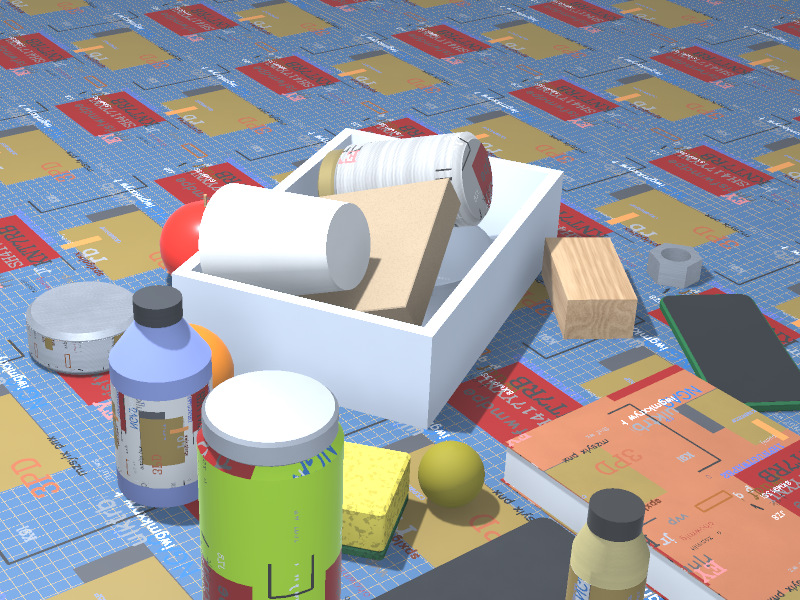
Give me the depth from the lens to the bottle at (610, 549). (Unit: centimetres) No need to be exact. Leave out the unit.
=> 77
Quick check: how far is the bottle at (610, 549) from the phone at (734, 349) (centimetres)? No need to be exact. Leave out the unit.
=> 37
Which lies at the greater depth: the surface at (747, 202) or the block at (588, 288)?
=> surface at (747, 202)
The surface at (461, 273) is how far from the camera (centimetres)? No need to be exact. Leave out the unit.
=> 119
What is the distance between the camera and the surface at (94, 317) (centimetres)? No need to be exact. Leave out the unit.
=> 106
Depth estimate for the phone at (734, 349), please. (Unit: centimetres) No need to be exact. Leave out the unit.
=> 110
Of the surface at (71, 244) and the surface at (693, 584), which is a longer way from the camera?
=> surface at (71, 244)
